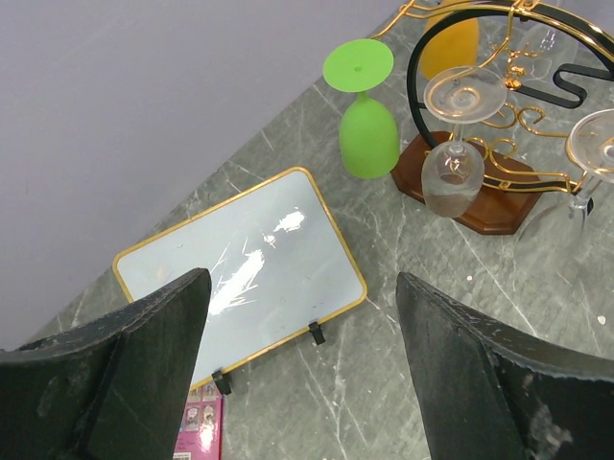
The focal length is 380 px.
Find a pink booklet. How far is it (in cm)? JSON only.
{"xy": [199, 440], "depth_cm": 50.6}
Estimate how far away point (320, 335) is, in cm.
51.1
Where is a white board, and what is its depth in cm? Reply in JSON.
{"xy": [271, 248], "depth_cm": 51.8}
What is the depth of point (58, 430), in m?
0.06
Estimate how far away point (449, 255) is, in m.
0.55
